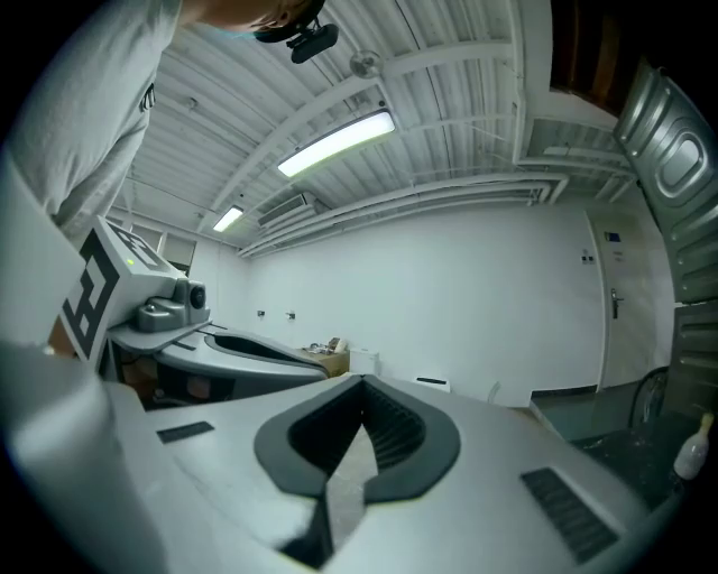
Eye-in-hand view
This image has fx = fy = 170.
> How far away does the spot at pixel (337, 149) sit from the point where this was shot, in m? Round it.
The camera is 1.22m from the spot at pixel (337, 149).
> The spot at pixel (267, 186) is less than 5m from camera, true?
Yes
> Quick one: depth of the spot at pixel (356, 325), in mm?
Somewhere near 2296mm.
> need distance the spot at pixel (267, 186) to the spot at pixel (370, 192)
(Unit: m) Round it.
1.47m
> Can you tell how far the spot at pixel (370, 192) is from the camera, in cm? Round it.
216cm from the camera.
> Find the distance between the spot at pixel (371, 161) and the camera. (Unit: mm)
Roughly 1654mm from the viewpoint.
